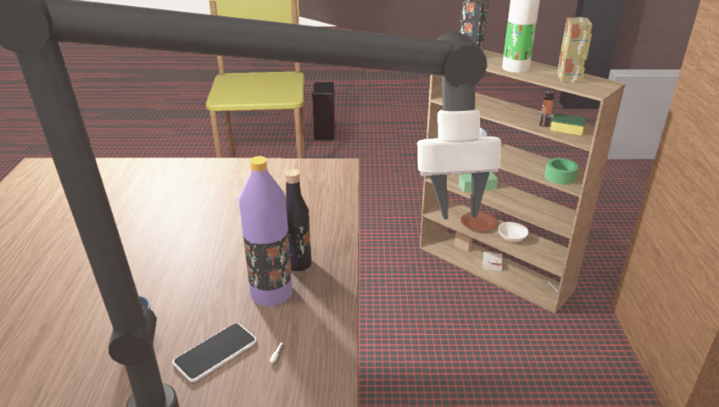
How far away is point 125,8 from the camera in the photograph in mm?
677

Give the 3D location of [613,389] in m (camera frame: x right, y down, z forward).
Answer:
(0.809, 0.593, 1.933)

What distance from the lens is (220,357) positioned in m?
1.104

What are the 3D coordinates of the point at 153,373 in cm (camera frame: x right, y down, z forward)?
(-31.9, 26.4, 94.2)

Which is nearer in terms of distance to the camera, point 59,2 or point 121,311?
point 59,2

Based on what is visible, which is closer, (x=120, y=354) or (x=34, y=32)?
(x=34, y=32)

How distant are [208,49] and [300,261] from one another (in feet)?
2.219

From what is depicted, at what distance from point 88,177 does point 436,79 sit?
1623mm

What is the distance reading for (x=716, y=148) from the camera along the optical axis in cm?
158.6

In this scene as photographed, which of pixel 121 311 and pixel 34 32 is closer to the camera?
pixel 34 32

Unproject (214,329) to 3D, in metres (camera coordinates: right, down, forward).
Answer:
(-0.280, 0.244, 1.177)

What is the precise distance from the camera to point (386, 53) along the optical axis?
786 millimetres

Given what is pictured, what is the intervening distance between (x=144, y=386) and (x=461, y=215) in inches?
67.79

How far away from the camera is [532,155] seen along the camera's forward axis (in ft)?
7.226

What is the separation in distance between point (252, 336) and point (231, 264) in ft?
0.800

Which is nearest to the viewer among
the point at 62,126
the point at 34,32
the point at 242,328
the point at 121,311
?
the point at 34,32

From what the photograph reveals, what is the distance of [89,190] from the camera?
0.755 metres

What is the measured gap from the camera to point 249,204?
1.113 metres

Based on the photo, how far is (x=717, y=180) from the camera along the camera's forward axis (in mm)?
1582

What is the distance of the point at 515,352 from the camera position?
206.9cm

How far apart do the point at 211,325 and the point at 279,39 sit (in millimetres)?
657

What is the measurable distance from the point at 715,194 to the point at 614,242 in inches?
41.12

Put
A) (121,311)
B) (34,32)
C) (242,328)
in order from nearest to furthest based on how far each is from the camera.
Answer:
1. (34,32)
2. (121,311)
3. (242,328)
